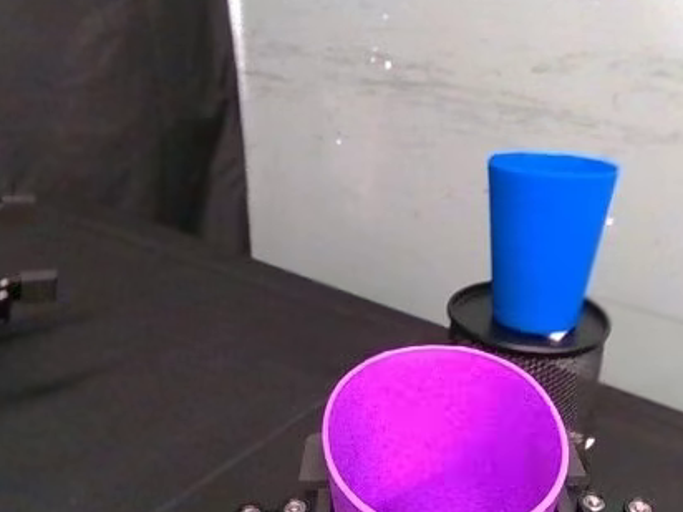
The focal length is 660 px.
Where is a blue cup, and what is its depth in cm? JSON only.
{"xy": [551, 198], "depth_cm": 29.3}
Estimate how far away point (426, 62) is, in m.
0.819
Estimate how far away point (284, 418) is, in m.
0.412
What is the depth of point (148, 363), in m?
0.467
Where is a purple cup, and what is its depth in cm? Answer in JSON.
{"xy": [445, 438], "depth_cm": 16.8}
